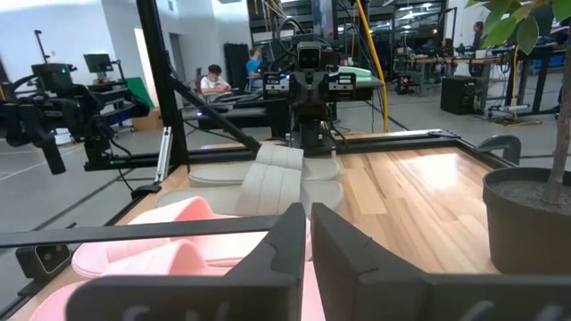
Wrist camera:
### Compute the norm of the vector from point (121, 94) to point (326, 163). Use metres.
0.774 metres

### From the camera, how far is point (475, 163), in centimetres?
62.4 centimetres

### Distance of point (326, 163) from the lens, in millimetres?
486 millimetres

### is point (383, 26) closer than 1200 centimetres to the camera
Yes

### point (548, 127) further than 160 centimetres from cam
Yes

